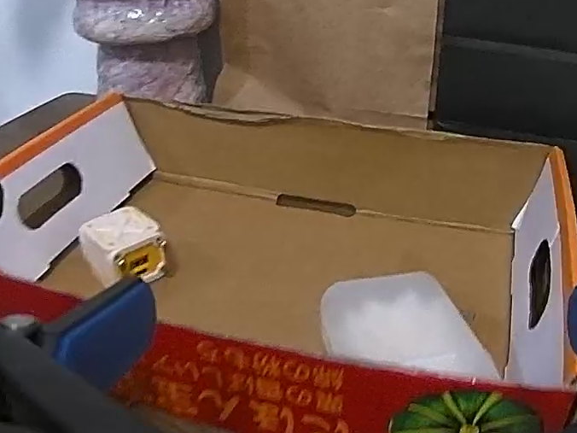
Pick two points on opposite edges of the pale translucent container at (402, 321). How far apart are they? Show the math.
Physical span ~ 7.2 cm
Edges: (321, 306), (470, 329)
Span in the image = sqrt((470 - 321)**2 + (329 - 306)**2) = 151 px
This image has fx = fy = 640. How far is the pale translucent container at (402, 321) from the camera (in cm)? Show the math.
Distance from the camera = focal length * physical span / span in the image = 640 * 7.2 / 151 = 30.5 cm
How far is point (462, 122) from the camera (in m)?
0.456
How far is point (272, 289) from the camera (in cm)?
36.8
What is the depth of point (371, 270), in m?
0.392
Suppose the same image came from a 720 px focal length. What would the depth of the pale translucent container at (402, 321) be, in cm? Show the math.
Distance from the camera = focal length * physical span / span in the image = 720 * 7.2 / 151 = 34.3 cm
